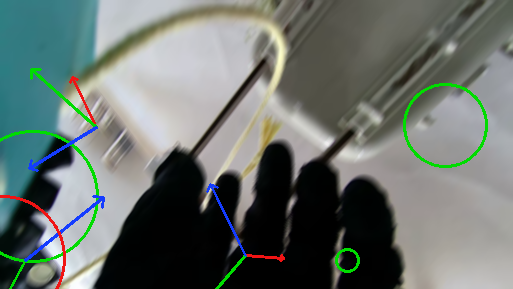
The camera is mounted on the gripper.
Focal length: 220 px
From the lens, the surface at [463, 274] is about 33.1 cm away.
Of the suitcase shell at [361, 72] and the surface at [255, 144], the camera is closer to the suitcase shell at [361, 72].
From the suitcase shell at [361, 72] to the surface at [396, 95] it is 3.2 cm.
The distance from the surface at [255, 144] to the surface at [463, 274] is 39.1 cm.
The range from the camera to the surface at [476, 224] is 33.3 cm.
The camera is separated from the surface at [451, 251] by 34.1 cm.
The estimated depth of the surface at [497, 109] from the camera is 33.1 cm.
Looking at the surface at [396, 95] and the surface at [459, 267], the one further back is the surface at [459, 267].
